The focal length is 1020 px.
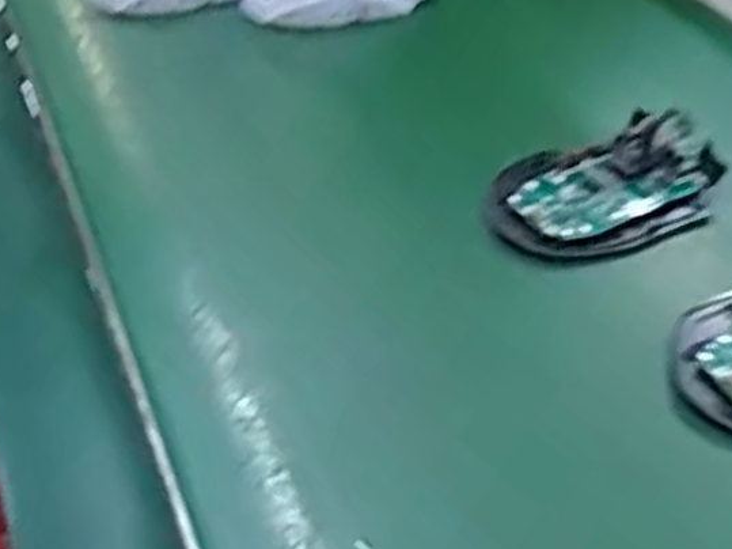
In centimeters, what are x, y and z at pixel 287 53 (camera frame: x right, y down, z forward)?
(-4.8, -13.4, 61.7)

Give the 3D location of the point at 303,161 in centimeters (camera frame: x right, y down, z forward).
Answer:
(-4.0, -7.2, 64.8)

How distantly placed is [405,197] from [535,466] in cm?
20.7

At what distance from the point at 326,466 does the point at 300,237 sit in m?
0.153

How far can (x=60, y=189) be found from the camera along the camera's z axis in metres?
0.479

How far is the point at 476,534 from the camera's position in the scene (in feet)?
2.299

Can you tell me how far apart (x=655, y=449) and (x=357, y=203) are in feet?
0.861

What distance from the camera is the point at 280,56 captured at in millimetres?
618

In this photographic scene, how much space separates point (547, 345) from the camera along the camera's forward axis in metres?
0.685

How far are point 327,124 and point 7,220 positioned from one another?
236 millimetres

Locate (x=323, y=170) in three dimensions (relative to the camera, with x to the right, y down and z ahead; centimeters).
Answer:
(-2.7, -6.6, 64.9)

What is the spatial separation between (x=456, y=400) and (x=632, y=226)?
267mm

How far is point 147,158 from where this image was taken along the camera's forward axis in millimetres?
674

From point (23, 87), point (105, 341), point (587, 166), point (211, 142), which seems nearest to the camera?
point (105, 341)

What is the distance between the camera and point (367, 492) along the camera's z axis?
0.687m

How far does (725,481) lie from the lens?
0.686m

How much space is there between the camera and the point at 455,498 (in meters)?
0.698

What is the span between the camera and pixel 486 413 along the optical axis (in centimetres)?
69.2

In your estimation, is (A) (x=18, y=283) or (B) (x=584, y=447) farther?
(B) (x=584, y=447)

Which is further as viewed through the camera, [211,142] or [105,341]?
[211,142]

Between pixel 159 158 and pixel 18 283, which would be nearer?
pixel 18 283

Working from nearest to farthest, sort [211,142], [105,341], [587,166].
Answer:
[105,341] < [587,166] < [211,142]
